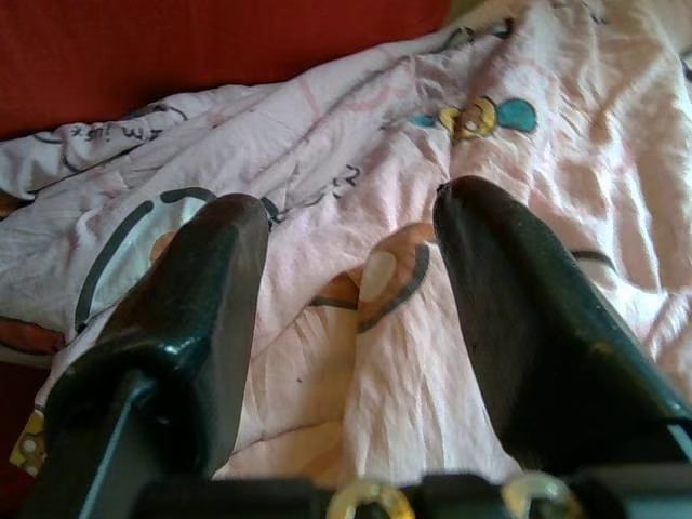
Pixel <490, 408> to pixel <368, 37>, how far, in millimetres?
527 mm
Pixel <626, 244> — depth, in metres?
0.405 m
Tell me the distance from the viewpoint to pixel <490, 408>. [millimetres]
79 mm
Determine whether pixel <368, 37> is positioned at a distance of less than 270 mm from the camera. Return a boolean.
False
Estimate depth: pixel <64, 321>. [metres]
0.354 m
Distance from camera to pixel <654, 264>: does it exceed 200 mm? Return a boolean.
True
